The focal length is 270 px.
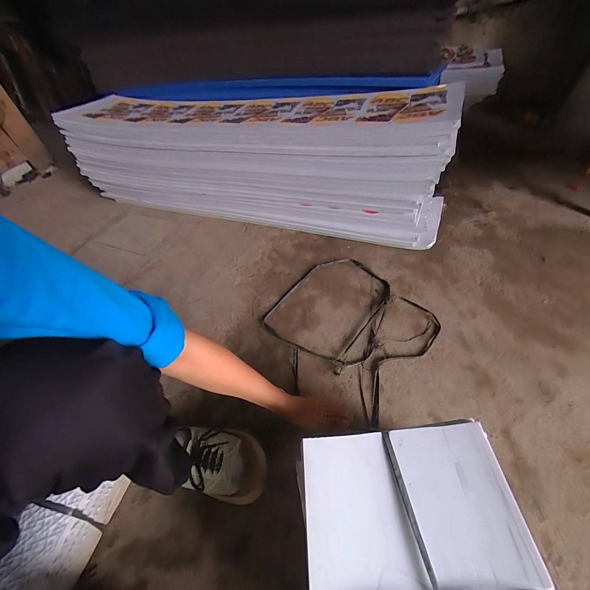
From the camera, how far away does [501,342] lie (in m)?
0.603

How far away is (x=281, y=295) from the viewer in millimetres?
748

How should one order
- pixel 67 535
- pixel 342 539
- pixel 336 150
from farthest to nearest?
pixel 336 150
pixel 67 535
pixel 342 539

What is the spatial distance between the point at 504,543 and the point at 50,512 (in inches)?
22.66

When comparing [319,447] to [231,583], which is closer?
[319,447]

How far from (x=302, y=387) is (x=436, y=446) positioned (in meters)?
0.307

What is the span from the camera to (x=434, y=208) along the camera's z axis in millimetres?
892

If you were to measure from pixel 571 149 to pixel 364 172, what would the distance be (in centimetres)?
115.1

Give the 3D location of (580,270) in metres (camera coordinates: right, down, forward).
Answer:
(0.772, -0.066, 0.726)

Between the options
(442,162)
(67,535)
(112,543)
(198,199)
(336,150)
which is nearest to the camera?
(67,535)

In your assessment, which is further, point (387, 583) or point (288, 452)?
point (288, 452)

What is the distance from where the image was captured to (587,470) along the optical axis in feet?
1.475

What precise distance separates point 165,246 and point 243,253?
304mm

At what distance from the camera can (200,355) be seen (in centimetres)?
34.2

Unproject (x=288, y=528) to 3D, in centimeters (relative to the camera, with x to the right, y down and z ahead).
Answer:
(-1.1, 37.4, 43.0)

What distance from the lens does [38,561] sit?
35.9cm

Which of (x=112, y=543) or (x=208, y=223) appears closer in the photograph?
(x=112, y=543)

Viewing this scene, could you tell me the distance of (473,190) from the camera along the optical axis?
97.3 cm

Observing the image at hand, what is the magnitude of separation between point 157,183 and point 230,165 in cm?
36.9

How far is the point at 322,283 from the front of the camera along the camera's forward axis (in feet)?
2.480

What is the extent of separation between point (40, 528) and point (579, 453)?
857 millimetres

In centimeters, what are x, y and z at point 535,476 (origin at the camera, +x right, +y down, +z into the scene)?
(40.4, 30.5, 45.1)

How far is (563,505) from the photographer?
1.390 feet
